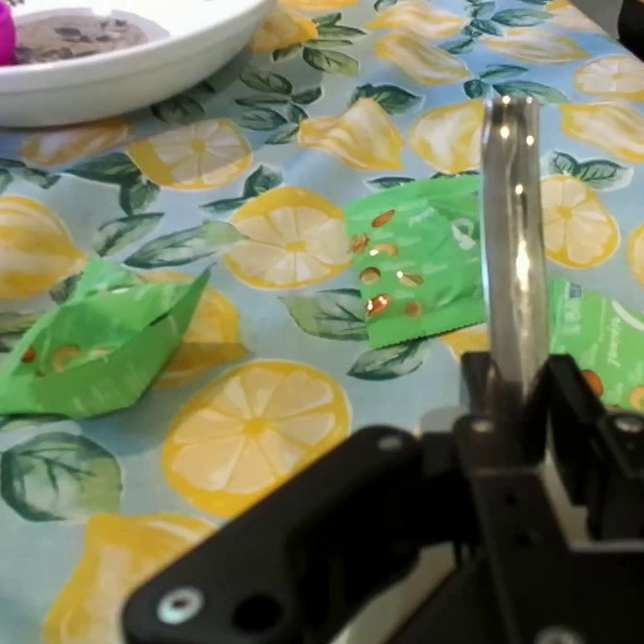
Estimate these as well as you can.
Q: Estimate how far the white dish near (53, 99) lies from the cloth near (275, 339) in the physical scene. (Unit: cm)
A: 19.8 cm
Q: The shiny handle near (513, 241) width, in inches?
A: 0.6 in
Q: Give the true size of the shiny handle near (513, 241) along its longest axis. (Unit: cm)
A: 7.7 cm
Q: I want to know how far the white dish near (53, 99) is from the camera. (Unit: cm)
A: 36.9 cm
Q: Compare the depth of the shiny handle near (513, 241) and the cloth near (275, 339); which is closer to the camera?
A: the shiny handle
